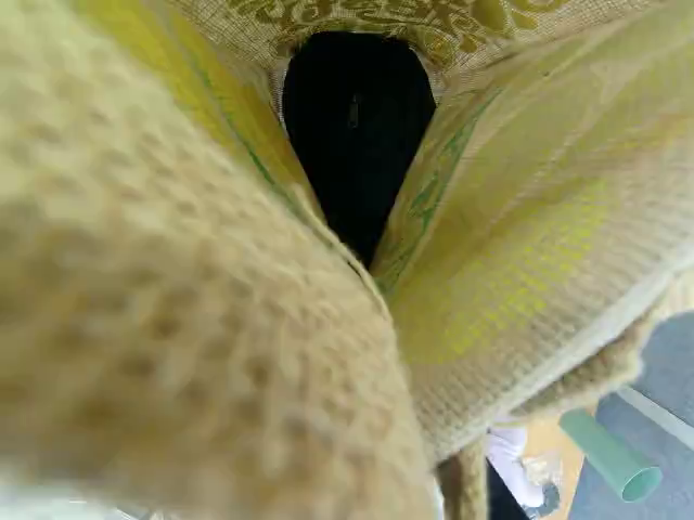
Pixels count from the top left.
Pick the nearer of point (x=583, y=420) and point (x=572, y=477).
Point (x=583, y=420).
Pick the nearer of point (x=579, y=485) and point (x=630, y=393).
Point (x=630, y=393).
How far away does point (x=570, y=473) sit from the point where this was shot in cm?
Maybe 70.5 centimetres.
Measure how far point (x=583, y=420) and point (x=630, y=393) are from each other. [cm]
Just about 12.1 centimetres.
How far is point (x=575, y=489) located from point (x=572, y=477) in cm?
I get 6.0 centimetres.
Determine whether point (x=575, y=489) is positioned at a distance of less than 30 centimetres from the camera. True or false?
false
